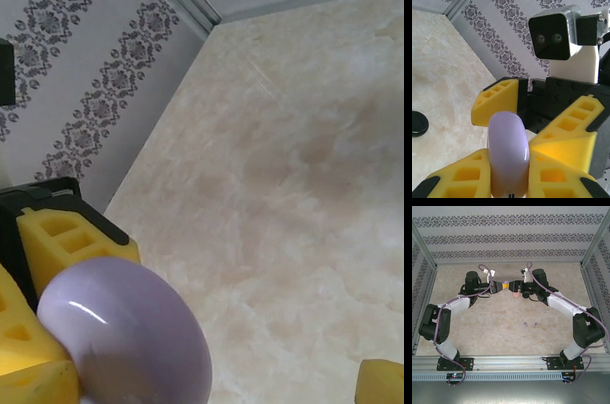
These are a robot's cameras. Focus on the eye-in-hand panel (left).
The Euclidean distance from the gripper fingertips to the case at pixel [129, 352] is 1 inch.
